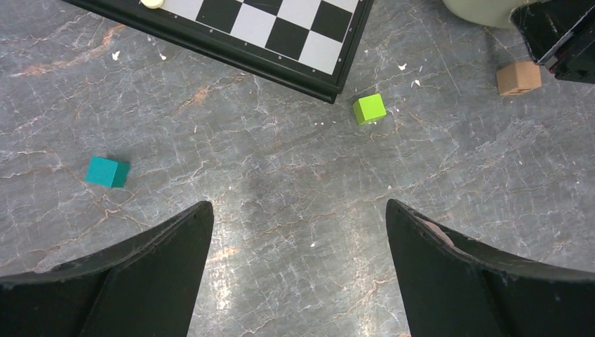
the chessboard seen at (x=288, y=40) forward separation from the fingertips along the gripper's pointing direction (inches) = 8.2
the lime-green brick seen at (x=368, y=107) sideways distance from gripper (inches; positive means left) = -2.9
sideways alignment to the tan cube (inches; positive means left) = -9.6
tool tip to the tan cube along axis (inches) = 8.4
the lime-green brick seen at (x=368, y=107) along-axis offset from the jaw tips (inches) = 6.8
lateral correction for the chessboard = left
